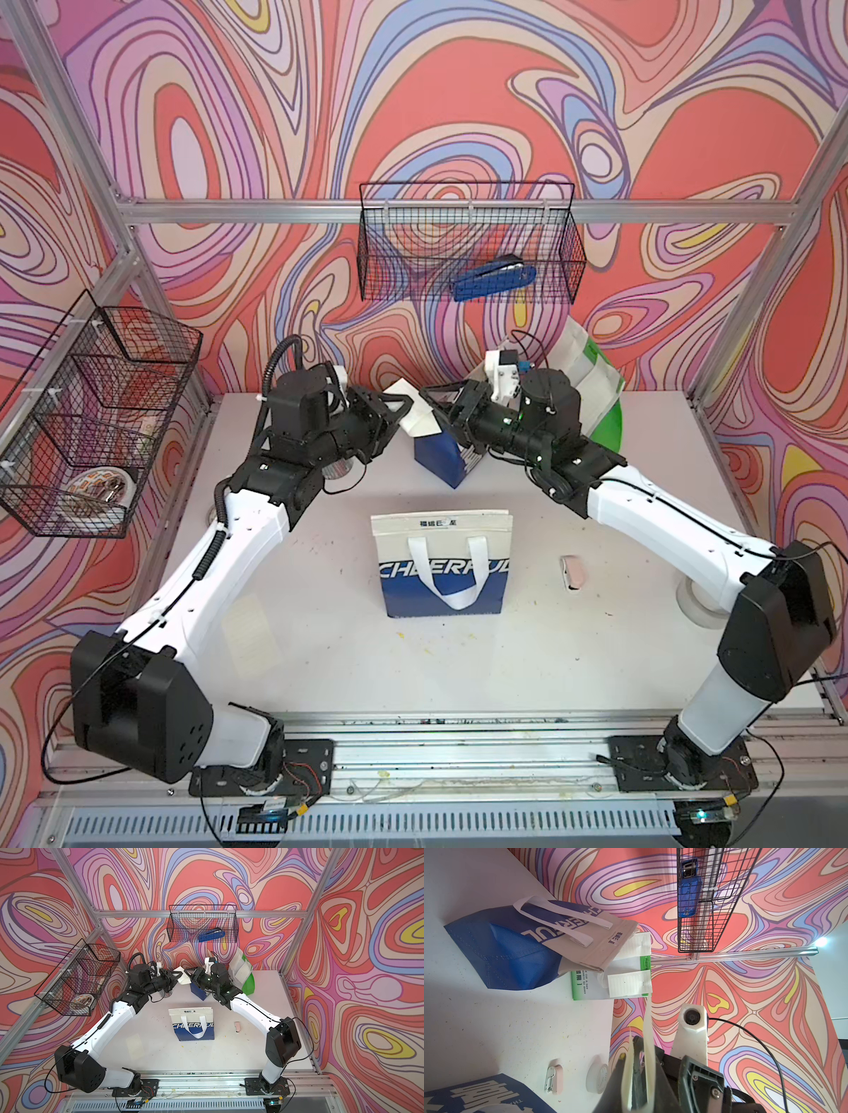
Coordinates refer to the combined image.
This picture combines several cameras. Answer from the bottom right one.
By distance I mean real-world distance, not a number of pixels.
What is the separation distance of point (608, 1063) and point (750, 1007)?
2.439 ft

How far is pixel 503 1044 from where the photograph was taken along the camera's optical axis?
0.312m

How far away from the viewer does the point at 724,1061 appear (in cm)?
64.4

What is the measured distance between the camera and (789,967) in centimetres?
68.3

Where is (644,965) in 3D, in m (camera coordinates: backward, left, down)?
(-0.485, -0.023, -0.039)

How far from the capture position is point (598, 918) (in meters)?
0.306

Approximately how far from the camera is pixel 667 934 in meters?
0.657

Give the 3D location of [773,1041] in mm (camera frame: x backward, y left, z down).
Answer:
(-613, -566, 244)

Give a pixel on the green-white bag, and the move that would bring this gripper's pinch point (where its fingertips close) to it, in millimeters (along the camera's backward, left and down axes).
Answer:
(584, 987), offset (-399, 175, -20)

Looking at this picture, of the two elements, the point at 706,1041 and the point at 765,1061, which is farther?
the point at 765,1061

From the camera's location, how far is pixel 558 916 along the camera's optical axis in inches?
10.39

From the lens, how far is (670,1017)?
0.765 meters

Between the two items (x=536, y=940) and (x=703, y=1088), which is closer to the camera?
(x=703, y=1088)

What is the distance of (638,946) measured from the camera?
481 mm

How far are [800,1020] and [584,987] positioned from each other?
87.1cm

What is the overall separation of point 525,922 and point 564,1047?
386 millimetres

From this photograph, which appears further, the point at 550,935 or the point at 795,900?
the point at 795,900

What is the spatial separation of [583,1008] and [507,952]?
37.7cm
